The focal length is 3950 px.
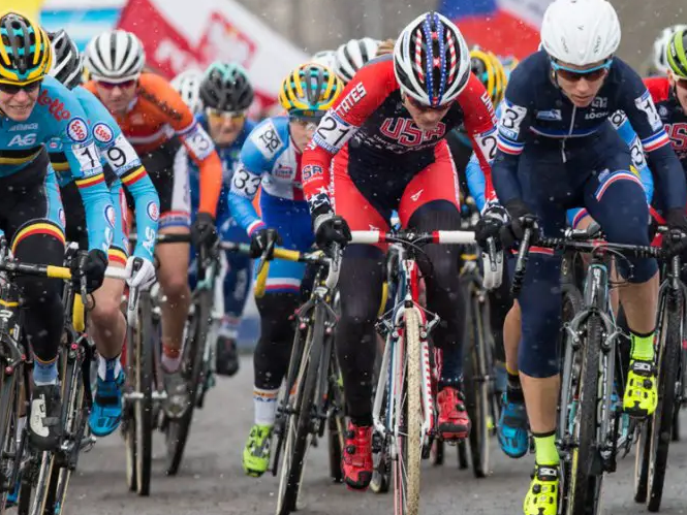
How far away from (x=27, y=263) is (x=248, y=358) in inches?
995

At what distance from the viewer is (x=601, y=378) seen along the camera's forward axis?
15.1 metres

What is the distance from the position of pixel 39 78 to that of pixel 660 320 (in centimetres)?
326

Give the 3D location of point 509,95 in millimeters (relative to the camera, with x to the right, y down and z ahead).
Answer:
(694, -677, 16458)

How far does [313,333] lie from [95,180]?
5.49ft

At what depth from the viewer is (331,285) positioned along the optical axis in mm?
17255

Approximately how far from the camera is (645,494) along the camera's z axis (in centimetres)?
1857

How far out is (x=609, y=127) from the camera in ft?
56.6

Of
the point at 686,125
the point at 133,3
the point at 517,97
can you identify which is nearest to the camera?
the point at 517,97

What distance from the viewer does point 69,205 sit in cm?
2024

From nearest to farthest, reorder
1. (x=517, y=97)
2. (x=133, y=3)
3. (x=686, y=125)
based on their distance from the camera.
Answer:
(x=517, y=97)
(x=686, y=125)
(x=133, y=3)

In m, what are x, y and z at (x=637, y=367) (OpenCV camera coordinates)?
(1.28, 0.48, 17.16)

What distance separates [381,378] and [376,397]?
4.5 inches

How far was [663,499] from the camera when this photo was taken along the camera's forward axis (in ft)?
61.6

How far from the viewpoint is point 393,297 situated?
21.1 meters

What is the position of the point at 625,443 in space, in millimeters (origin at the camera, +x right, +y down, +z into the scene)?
(1178, 777, 16462)

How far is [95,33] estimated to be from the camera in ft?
121

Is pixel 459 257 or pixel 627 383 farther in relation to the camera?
pixel 459 257

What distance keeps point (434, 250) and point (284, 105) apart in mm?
3157

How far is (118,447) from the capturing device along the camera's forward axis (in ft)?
86.7

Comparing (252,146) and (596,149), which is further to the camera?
(252,146)

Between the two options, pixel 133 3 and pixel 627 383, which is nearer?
pixel 627 383

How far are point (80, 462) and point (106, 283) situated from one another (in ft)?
20.9
